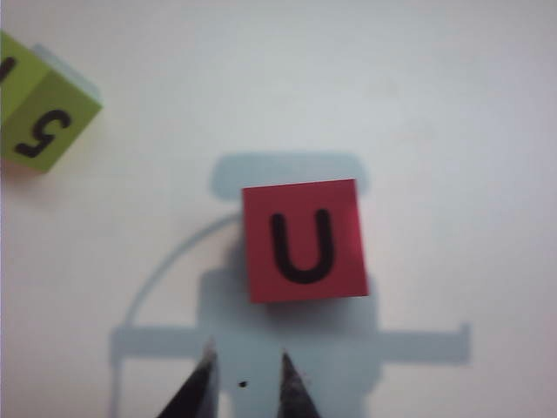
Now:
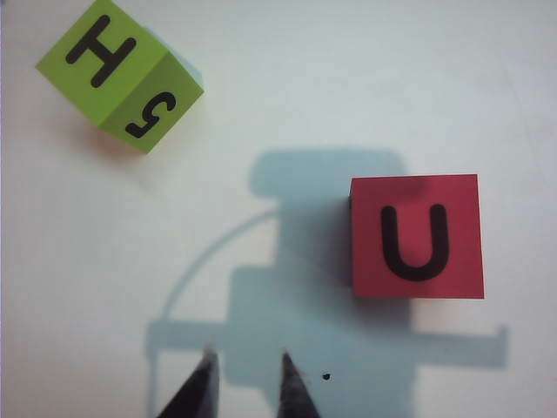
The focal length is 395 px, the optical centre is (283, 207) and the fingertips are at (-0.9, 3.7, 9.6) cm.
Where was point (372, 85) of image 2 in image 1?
[271, 95]
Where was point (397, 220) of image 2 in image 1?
[286, 227]
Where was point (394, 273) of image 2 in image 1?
[287, 278]
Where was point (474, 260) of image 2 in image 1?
[356, 261]
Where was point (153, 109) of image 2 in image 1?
[44, 128]
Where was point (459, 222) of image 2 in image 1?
[341, 225]
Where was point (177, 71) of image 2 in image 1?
[65, 89]
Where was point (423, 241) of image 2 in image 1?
[311, 245]
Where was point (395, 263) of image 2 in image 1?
[287, 268]
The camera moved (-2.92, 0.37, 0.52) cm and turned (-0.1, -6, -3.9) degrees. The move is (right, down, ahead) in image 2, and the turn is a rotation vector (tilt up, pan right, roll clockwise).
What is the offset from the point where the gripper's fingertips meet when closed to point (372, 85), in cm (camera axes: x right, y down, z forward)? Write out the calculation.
Match in image 1: (271, 95)
Lens distortion: small
Corrected for the turn = (271, 95) rotated by (0.1, 6, 3.9) degrees = (320, 95)
Shift in x = 320 - 372 = -52 px
Pixels from centre = 320 - 283 = 37 px
Depth = (focal length × move right - pixels from centre × move ahead) / shift = (395 × (-2.92) - 37 × 0.52) / (-52) = (-1153.4 - 19.24) / (-52) = -1172.64 / (-52) = 22.6 cm
Right of the camera = (x - centre x) × depth / focal length = (372 - 283) × 22.6 / 395 = 5.1 cm
Down from the camera = (y - centre y) × depth / focal length = (85 - 207) × 22.6 / 395 = -7.0 cm
From the fingertips = (right, down, depth) - fingertips = (5.1, -7.0, 22.6) - (-0.9, 3.7, 9.6) = (6.0, -10.7, 13.0) cm
Between the fingers? no
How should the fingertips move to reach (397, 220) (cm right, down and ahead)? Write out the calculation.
Match in image 1: (286, 227)
Lens distortion: small
Corrected for the turn = (286, 227) rotated by (0.1, 6, 3.9) degrees = (326, 228)
Shift in x = 326 - 397 = -71 px
Pixels from centre = 326 - 283 = 43 px
Depth = (focal length × move right - pixels from centre × move ahead) / shift = (395 × (-2.92) - 43 × 0.52) / (-71) = (-1153.4 - 22.36) / (-71) = -1175.76 / (-71) = 16.6 cm
Right of the camera = (x - centre x) × depth / focal length = (397 - 283) × 16.6 / 395 = 4.8 cm
Down from the camera = (y - centre y) × depth / focal length = (220 - 207) × 16.6 / 395 = 0.5 cm
From the fingertips = (right, down, depth) - fingertips = (4.8, 0.5, 16.6) - (-0.9, 3.7, 9.6) = (5.7, -3.2, 7.0) cm
Between the fingers? no
